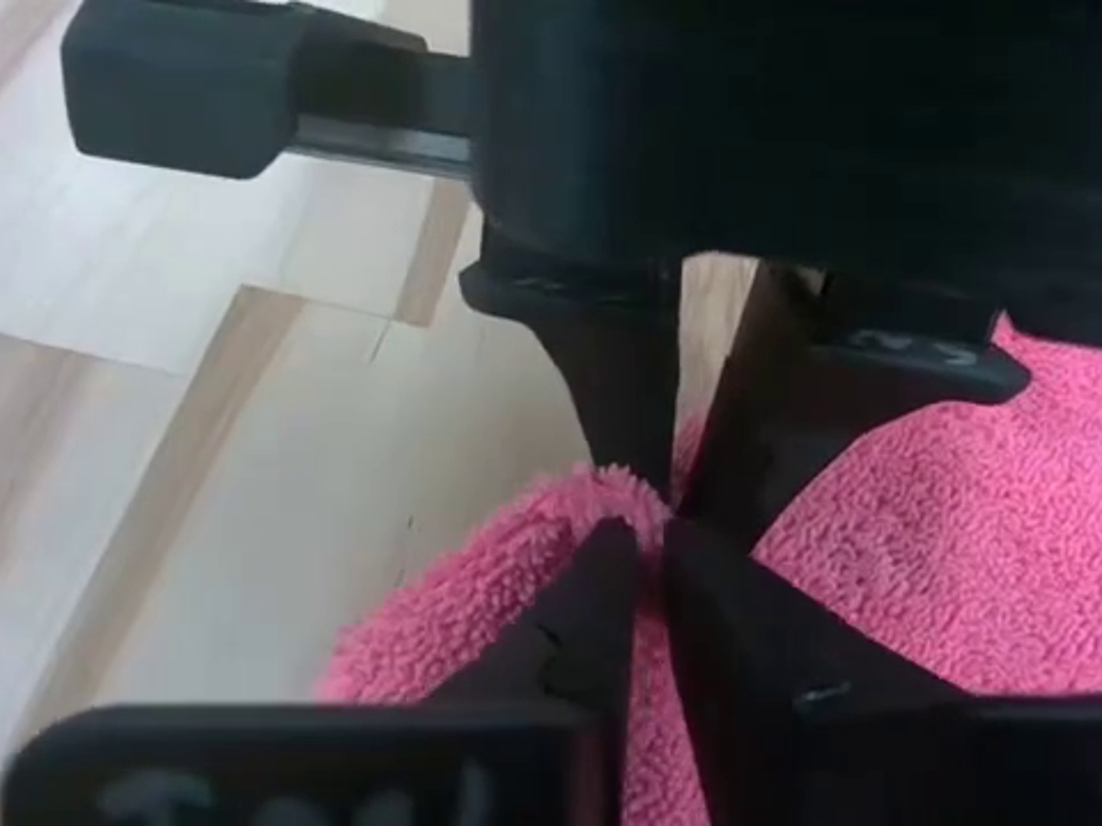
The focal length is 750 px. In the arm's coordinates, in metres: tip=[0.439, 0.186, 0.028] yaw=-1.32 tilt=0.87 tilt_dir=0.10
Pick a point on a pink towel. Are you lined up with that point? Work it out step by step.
Pink towel: pixel (1054, 538)
Spot straight below the gripper: (650, 542)
Offset right in the image ~ 0.112 m
Offset up in the image ~ 0.022 m
Image right, in the arm's axes = (cos(yaw), sin(yaw)) = (cos(-1.32), sin(-1.32)) = (0.248, -0.969)
Image up, in the arm's axes = (-sin(yaw), cos(yaw)) = (0.969, 0.248)
Move = offset right * image right + offset up * image up = 0.112 * (0.248, -0.969) + 0.022 * (0.969, 0.248) = (0.049, -0.103) m
Goal = tip + move = (0.439, 0.186) + (0.049, -0.103) = (0.488, 0.083) m
Distance to move = sqrt(0.049**2 + (-0.103)**2) = 0.114 m
Lined up (within 0.02 m)? 0.114 >= 0.02, so no
